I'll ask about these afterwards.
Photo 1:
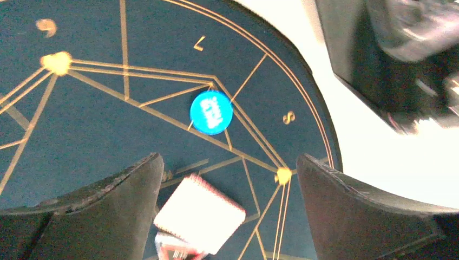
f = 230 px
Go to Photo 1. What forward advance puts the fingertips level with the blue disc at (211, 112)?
11 cm
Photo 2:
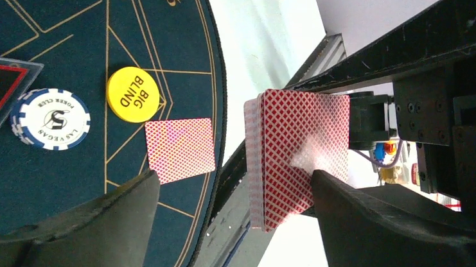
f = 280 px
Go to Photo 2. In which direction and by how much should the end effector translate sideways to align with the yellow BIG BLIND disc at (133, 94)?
9 cm to the left
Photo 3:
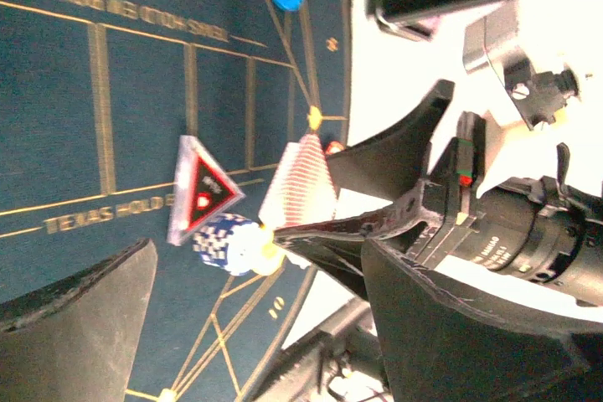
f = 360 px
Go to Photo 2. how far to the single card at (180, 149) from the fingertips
16 cm
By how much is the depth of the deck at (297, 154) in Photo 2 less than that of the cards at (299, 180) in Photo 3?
11 cm
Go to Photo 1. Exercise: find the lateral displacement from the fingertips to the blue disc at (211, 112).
2 cm to the left
